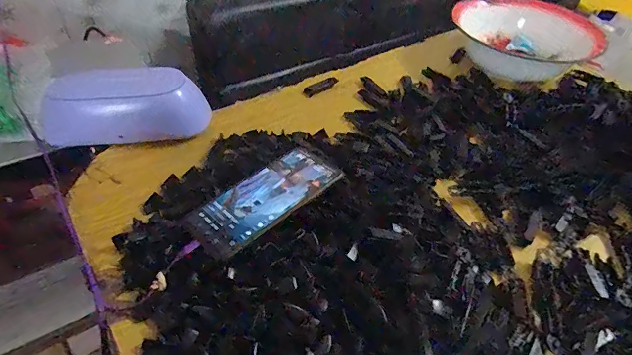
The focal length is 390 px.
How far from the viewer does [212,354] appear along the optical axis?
12.35 inches

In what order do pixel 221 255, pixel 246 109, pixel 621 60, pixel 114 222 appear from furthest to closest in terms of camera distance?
pixel 621 60, pixel 246 109, pixel 114 222, pixel 221 255

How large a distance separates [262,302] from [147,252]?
137mm

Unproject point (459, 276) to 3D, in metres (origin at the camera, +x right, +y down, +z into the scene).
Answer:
(0.135, 0.093, 0.368)

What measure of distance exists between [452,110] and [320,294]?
1.223 ft

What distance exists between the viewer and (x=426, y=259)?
1.220ft

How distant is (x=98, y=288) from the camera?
1.201 feet

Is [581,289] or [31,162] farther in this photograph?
[31,162]

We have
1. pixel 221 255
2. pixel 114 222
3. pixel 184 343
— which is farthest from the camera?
pixel 114 222

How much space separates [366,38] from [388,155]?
2.934ft

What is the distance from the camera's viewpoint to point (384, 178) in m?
0.449

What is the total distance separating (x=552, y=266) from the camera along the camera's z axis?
40.5 centimetres

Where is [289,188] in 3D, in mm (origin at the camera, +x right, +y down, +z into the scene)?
(-29, 12, 419)

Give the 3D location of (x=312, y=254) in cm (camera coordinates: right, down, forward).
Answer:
(-0.3, 7.2, 36.4)

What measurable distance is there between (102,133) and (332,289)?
0.374 meters

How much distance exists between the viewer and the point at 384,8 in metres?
1.242

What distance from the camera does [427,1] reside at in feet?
4.342

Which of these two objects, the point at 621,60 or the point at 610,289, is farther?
the point at 621,60

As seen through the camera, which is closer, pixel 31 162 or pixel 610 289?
pixel 610 289

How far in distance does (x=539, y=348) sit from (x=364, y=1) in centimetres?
108.9

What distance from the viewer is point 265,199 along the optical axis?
406mm

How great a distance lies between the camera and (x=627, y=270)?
0.406 m

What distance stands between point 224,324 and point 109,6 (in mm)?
771
